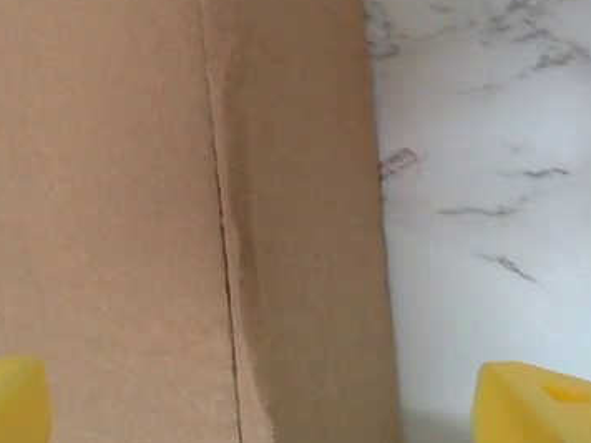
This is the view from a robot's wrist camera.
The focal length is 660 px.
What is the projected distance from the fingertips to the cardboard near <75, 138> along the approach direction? Roughly 0.060 metres ahead of the tips.
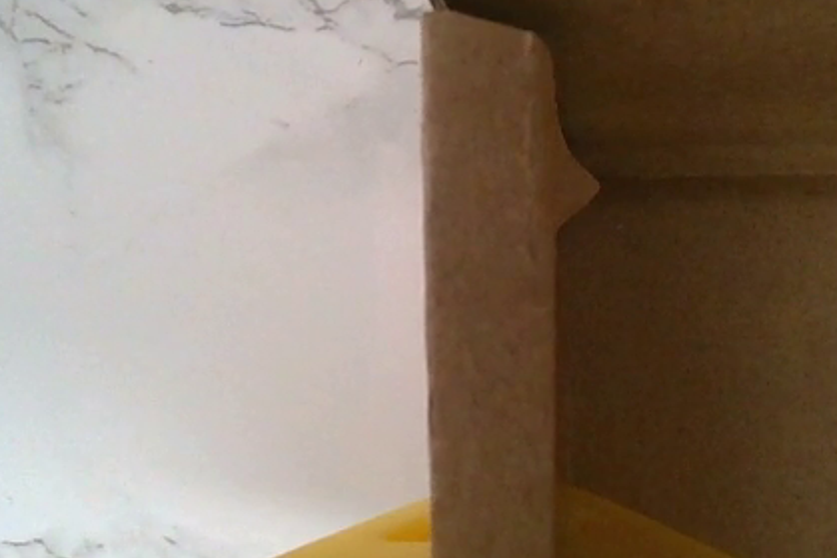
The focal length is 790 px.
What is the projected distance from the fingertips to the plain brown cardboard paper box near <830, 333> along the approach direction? Roughly 0.021 metres ahead of the tips.
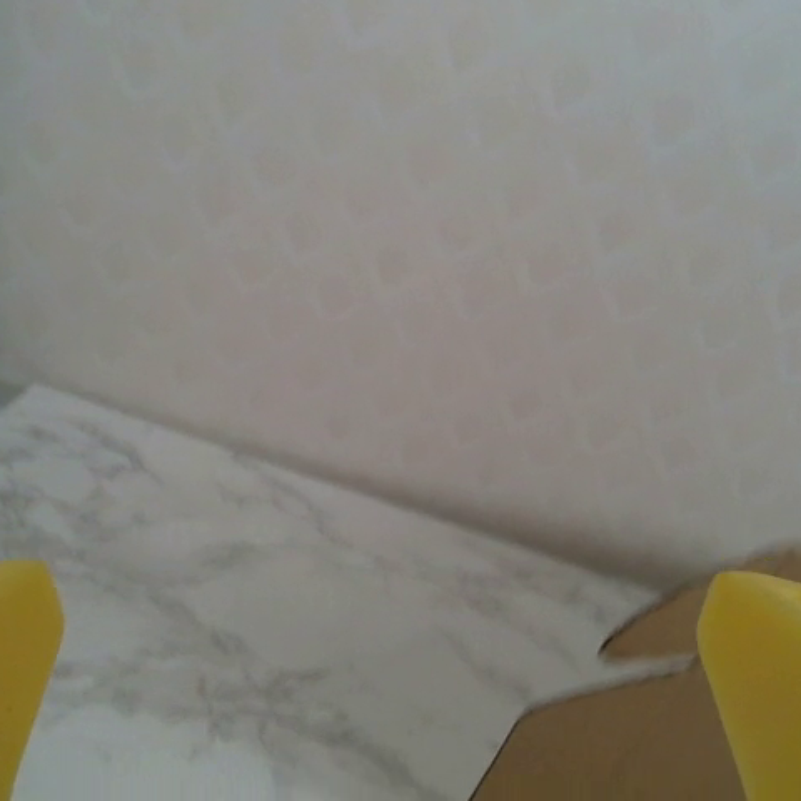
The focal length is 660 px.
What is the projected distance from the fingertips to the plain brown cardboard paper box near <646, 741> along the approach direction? Roughly 0.057 metres ahead of the tips.
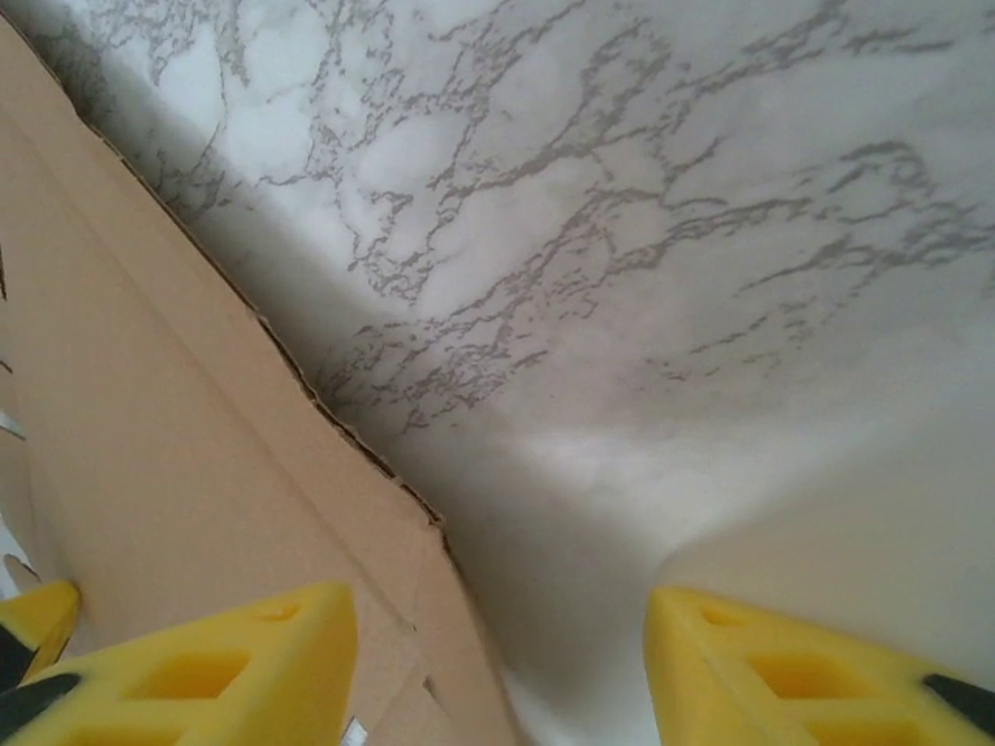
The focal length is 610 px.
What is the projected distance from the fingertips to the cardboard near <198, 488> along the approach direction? Roughly 0.097 metres ahead of the tips.
